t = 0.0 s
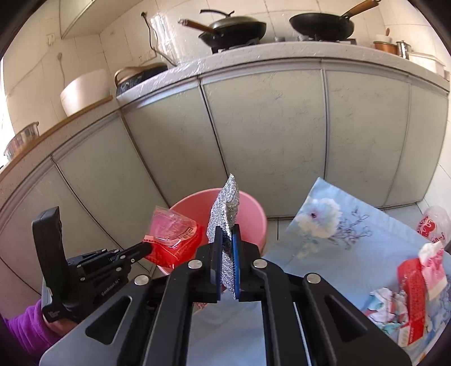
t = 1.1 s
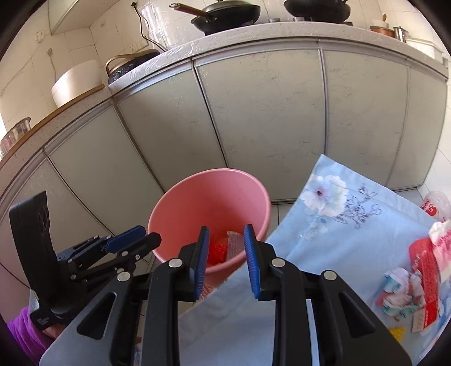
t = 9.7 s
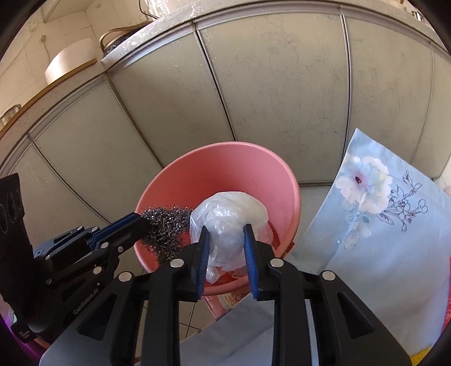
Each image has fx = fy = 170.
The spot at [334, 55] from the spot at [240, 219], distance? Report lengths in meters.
0.494 m
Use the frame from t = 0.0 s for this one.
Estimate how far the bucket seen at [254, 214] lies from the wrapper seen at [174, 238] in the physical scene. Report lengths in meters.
0.173 m
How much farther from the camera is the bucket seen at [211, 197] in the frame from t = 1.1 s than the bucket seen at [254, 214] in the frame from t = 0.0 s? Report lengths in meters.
0.065 m
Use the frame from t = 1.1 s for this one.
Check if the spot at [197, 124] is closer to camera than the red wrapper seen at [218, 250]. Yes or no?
no
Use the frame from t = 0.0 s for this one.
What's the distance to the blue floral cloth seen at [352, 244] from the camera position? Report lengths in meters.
0.209 m
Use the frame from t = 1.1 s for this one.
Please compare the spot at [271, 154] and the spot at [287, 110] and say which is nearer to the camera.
the spot at [287, 110]
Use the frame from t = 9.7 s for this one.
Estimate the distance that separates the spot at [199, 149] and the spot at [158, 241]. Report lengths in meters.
0.177 m
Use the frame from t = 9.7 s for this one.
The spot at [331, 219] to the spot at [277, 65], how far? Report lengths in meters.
0.420 m
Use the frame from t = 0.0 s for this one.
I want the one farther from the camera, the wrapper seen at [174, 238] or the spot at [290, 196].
the spot at [290, 196]
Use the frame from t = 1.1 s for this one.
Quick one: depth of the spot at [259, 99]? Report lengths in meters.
0.498 m
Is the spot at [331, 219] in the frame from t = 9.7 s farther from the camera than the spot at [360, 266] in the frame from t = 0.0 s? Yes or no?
no
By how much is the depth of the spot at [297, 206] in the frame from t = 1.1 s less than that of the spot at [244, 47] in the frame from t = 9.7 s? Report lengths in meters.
0.099 m
